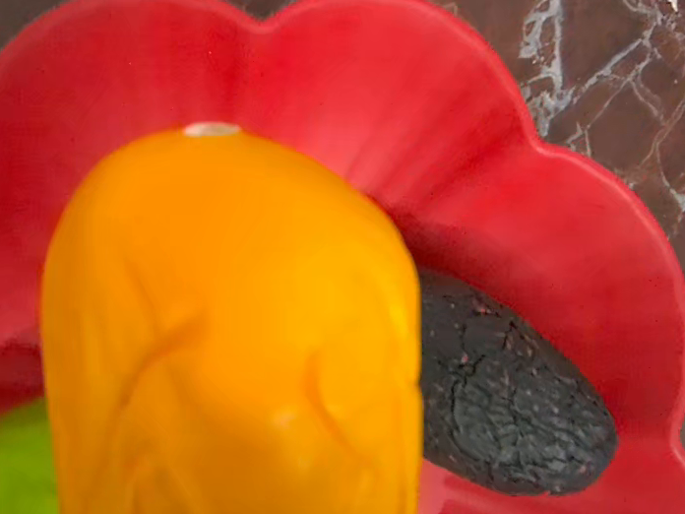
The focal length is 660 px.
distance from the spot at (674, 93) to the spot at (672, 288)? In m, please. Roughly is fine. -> approximately 0.10 meters
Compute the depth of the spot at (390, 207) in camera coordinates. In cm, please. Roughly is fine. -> approximately 23 centimeters
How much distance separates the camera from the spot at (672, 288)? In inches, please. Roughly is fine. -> approximately 9 inches
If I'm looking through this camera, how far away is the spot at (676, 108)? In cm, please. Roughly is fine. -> approximately 28 centimeters
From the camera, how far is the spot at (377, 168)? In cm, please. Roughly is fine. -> approximately 22 centimeters
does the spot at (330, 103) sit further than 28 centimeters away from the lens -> nope
